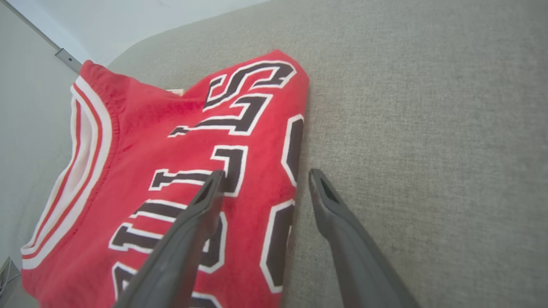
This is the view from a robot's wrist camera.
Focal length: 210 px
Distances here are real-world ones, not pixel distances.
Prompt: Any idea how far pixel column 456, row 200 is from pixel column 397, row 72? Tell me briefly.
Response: About 8.2 centimetres.

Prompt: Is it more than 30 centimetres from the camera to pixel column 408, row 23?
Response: No.

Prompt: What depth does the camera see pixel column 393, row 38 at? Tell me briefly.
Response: 14.4 centimetres or so.

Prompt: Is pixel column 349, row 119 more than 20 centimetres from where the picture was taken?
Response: No.

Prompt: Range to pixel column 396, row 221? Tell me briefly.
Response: Around 9.5 centimetres.

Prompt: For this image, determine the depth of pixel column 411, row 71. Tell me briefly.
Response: Approximately 12.7 centimetres.

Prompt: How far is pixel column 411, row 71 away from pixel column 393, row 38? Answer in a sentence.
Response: The distance is about 3.4 centimetres.

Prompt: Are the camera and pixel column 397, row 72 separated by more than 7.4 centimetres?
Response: Yes.

